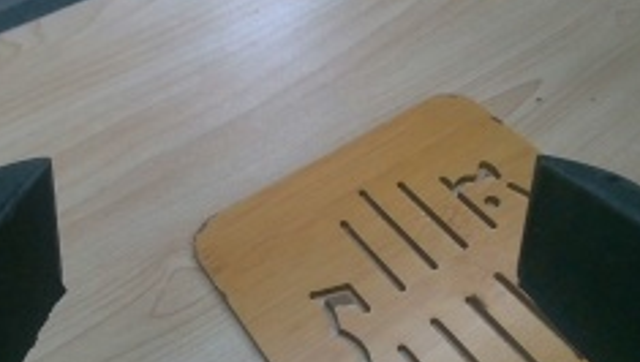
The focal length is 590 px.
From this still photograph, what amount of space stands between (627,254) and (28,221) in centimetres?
8.1

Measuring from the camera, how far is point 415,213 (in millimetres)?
232

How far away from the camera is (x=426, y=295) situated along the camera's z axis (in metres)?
0.212

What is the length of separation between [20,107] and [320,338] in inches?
6.80

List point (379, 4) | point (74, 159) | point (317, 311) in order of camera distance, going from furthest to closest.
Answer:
point (379, 4), point (74, 159), point (317, 311)

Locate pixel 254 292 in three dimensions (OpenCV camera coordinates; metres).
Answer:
(-0.023, 0.039, 0.207)

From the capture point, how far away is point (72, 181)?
0.234 metres

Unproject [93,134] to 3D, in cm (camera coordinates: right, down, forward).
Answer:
(-10.0, -2.0, 24.9)

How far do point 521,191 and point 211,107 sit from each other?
133 mm

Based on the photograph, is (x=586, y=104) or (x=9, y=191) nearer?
(x=9, y=191)

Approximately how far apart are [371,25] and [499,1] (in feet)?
0.234

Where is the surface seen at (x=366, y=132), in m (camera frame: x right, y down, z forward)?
(0.018, -0.021, 0.256)

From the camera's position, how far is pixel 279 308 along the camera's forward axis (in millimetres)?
204

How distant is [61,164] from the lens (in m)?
0.239

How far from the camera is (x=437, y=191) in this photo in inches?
9.42

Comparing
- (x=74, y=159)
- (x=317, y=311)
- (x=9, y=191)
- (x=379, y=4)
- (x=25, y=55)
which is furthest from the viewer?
(x=379, y=4)

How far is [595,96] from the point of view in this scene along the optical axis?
0.282m

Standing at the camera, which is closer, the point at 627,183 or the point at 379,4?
the point at 627,183

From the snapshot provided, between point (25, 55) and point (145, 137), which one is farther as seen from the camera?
point (25, 55)

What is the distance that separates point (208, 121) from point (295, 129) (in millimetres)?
39

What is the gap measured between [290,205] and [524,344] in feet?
0.302

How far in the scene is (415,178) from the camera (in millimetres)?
242

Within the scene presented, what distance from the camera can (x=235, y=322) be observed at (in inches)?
7.96
